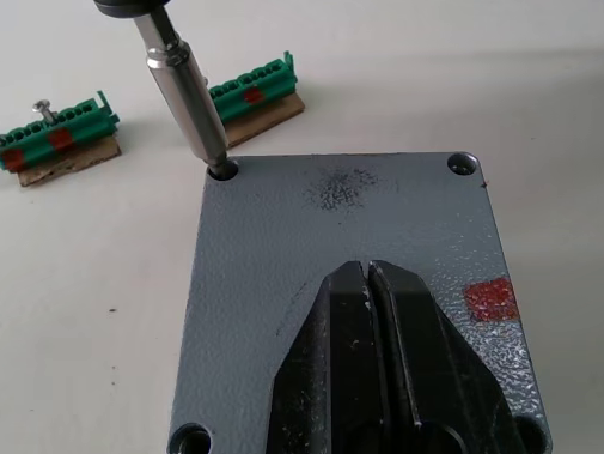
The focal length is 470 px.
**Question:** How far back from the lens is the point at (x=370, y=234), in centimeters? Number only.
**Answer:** 11.1

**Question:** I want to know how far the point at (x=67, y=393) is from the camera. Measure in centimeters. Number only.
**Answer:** 14.9

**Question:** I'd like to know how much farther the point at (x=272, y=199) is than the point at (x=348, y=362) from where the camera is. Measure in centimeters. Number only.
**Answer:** 5.0

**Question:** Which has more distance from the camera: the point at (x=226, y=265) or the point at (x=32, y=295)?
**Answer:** point at (x=32, y=295)

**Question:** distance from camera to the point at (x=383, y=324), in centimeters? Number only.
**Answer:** 8.3

